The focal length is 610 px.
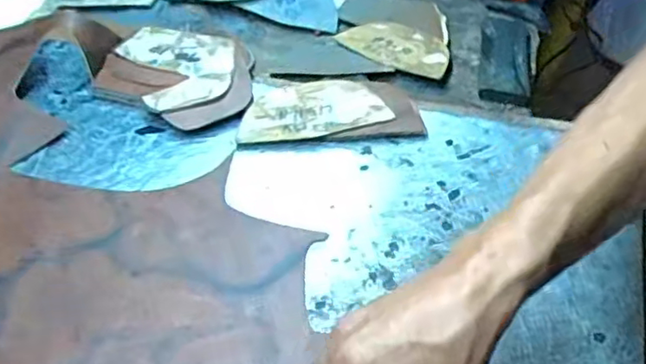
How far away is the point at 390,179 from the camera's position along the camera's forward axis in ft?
1.757

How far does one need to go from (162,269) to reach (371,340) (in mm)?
223

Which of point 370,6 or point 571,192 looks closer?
point 571,192

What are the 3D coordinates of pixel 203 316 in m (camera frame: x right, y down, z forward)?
(-0.088, 0.098, 0.444)

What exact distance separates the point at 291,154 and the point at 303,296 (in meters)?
0.156

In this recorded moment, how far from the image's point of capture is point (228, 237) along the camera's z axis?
49.5cm

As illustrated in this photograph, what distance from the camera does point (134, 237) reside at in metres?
0.497

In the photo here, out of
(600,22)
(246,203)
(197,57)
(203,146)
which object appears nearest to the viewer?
(246,203)

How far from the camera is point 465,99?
2.102 feet

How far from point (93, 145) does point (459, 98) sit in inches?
14.64

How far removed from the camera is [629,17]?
1765mm

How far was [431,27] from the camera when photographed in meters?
0.728

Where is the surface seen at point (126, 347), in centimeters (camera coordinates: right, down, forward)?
(-13.8, 11.6, 42.7)

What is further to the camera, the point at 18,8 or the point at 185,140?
the point at 18,8

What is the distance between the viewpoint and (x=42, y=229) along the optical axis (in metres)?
0.500

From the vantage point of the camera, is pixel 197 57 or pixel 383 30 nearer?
pixel 197 57

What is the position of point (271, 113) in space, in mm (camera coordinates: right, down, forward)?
(-50, -66, 587)

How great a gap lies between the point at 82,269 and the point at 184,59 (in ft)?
0.834

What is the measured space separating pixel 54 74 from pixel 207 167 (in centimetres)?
23.3

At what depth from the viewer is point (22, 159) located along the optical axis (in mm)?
560

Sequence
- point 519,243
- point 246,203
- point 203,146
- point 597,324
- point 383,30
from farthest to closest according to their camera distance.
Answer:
point 383,30
point 203,146
point 246,203
point 597,324
point 519,243

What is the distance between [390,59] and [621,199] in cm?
39.1

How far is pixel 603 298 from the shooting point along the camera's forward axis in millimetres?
441
